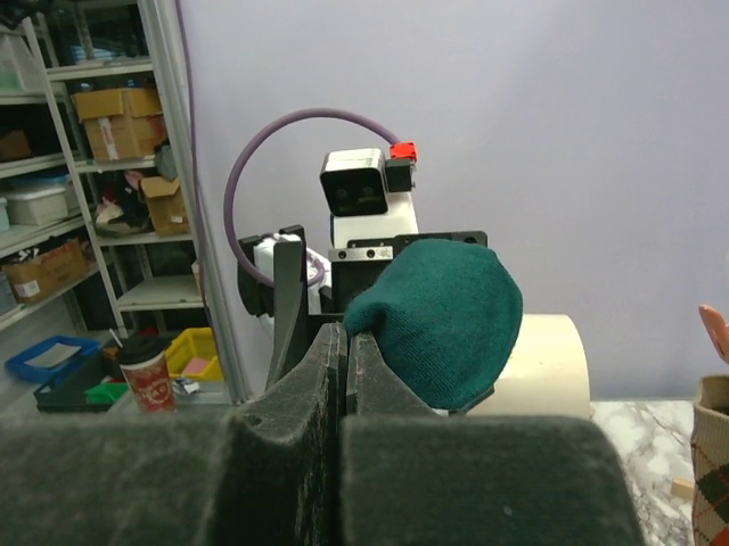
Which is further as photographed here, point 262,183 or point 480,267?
point 262,183

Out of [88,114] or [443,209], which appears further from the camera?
[88,114]

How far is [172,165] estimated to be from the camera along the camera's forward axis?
87.56 inches

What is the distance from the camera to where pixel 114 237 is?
7.810 feet

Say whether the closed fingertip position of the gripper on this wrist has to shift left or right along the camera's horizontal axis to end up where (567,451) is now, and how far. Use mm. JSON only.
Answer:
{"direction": "right", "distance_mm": 20}

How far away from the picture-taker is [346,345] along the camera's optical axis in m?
0.123

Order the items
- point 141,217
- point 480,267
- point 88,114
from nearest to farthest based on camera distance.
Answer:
point 480,267 < point 88,114 < point 141,217

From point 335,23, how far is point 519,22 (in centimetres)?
29.0

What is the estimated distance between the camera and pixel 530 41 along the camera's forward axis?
2.291 ft

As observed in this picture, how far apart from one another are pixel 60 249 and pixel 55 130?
62.1 cm

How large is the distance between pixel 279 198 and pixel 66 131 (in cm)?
204.8

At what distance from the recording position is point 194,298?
8.458 ft

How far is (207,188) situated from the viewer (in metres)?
0.823

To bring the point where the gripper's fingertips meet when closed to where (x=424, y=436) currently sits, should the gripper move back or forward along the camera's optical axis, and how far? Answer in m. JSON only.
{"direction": "back", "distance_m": 0.117}

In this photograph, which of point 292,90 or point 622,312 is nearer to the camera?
point 292,90

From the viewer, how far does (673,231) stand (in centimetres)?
79.2

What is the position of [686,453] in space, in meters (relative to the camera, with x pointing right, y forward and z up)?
(0.528, 0.731, -0.294)

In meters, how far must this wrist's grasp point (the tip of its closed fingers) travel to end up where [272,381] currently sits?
0.106

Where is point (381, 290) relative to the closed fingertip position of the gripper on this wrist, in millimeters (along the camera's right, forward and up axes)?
(10, -7, 15)

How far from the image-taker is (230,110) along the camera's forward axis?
76.9cm

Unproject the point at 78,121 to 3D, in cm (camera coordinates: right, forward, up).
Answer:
(-147.5, 224.3, 79.0)

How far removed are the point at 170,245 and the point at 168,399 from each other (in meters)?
2.193

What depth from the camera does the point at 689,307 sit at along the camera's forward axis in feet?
2.762

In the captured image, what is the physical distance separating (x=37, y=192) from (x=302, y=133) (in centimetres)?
214.9

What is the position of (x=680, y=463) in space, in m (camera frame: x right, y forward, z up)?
(0.507, 0.715, -0.304)

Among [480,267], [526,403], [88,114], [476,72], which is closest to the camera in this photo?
[480,267]

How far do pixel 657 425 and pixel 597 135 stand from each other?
526mm
